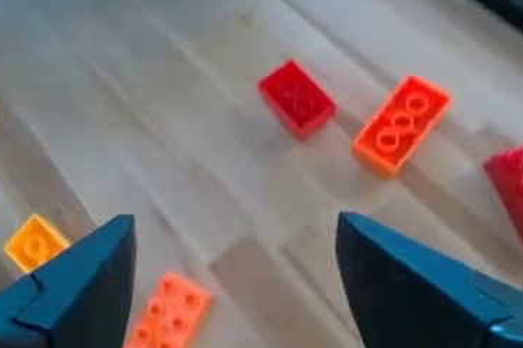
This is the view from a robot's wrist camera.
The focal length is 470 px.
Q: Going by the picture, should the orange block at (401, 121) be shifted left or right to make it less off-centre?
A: left
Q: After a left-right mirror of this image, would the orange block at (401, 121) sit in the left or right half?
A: left
